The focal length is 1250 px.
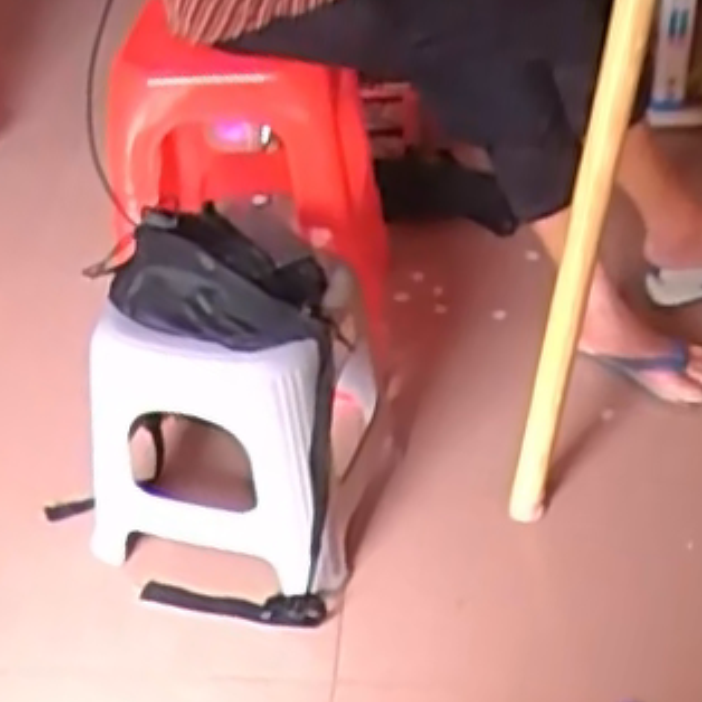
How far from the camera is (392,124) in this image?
208.6 cm

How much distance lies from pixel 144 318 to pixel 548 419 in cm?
50.8

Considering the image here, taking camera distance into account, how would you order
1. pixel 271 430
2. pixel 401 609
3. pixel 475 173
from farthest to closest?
pixel 475 173
pixel 401 609
pixel 271 430

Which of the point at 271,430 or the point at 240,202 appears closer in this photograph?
the point at 271,430

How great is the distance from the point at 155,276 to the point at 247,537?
31.2 centimetres

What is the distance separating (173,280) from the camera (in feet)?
4.201

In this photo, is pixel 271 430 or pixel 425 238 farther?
pixel 425 238

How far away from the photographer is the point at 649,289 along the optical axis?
5.799 ft

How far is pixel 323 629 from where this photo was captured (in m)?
1.388

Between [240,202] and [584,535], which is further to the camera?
[240,202]

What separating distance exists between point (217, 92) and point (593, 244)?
471 mm

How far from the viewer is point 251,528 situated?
4.480 ft

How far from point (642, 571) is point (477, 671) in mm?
229

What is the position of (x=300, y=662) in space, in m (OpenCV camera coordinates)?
(-0.055, 0.340, 1.362)

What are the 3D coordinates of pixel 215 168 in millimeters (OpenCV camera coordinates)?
(-211, -284, 1939)

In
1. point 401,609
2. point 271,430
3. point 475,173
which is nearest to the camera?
point 271,430

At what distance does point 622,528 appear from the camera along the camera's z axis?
153.0cm

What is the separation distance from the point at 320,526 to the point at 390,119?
0.903m

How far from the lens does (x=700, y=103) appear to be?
2.232 metres

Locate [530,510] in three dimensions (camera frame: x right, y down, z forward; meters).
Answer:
(0.219, 0.195, 1.537)

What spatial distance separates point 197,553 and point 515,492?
40.1 cm

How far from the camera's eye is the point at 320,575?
142.0cm

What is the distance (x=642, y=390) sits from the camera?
1679mm
